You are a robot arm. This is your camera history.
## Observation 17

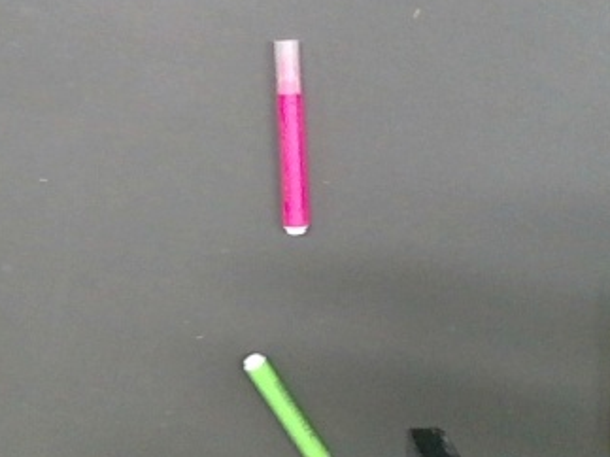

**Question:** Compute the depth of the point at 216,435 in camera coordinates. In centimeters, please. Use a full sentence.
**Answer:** From where the picture was taken, the point at 216,435 is about 55.7cm away.

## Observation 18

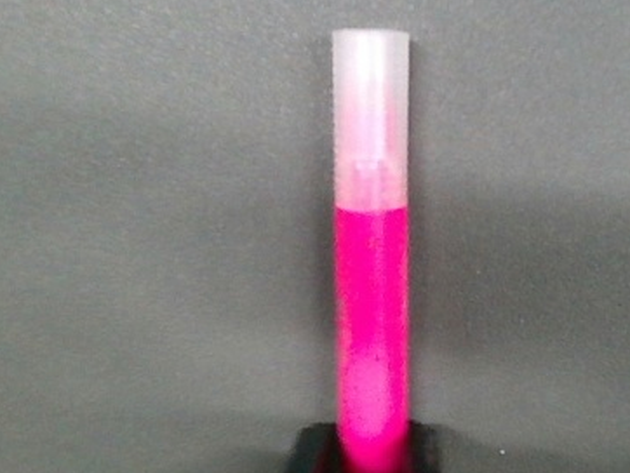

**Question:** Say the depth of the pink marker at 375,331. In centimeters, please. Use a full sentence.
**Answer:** The camera is separated from the pink marker at 375,331 by 14.0cm.

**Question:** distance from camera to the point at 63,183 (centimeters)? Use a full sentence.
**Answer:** Seen from the camera, the point at 63,183 lies at a depth of 15.8cm.

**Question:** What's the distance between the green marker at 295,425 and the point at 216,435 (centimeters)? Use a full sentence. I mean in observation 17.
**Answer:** Measured in 3D, the distance from the green marker at 295,425 to the point at 216,435 is 6.2cm.

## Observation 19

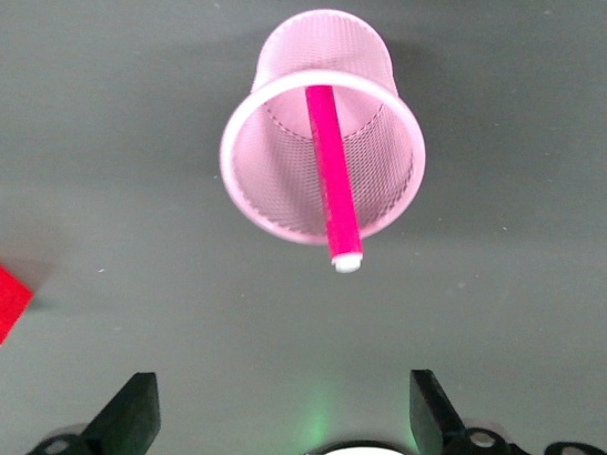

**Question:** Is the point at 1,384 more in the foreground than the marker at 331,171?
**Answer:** no

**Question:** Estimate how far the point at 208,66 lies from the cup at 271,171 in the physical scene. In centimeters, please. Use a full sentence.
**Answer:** The actual distance between the cup at 271,171 and the point at 208,66 is close to 8.0cm.

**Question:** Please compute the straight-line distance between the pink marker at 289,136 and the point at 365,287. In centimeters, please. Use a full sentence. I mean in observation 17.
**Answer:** The distance of the pink marker at 289,136 from the point at 365,287 is about 12.4cm.

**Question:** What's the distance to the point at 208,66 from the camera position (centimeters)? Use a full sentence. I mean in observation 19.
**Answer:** Looking through the camera, the point at 208,66 is about 25.9cm away.

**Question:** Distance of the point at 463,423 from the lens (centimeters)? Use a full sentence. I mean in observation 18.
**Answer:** The point at 463,423 has a depth from the camera of 15.8cm.

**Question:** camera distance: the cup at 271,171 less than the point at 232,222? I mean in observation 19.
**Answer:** yes

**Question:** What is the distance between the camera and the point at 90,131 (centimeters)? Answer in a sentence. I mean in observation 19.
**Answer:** The distance from the camera to the point at 90,131 comes out to 29.2cm.

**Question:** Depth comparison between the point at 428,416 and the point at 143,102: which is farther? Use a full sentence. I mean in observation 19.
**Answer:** As for the point at 428,416 and the point at 143,102, the farther away is the point at 143,102.

